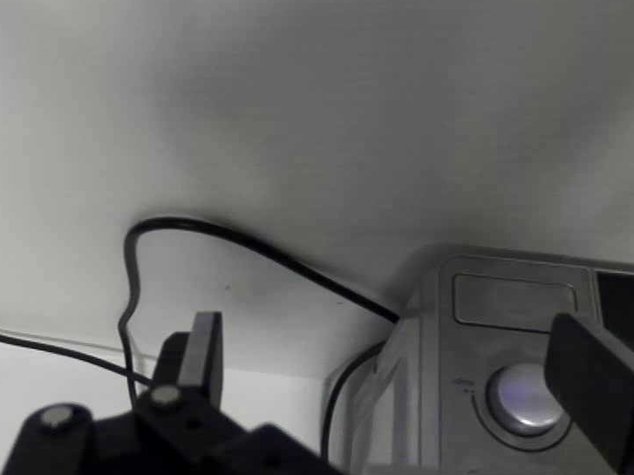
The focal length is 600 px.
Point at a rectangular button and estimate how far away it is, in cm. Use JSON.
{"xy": [504, 302], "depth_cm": 29.2}
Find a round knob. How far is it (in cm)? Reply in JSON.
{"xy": [528, 411], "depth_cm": 25.8}
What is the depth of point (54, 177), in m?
0.314
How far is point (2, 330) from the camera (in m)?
0.565
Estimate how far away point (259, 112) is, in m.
0.249
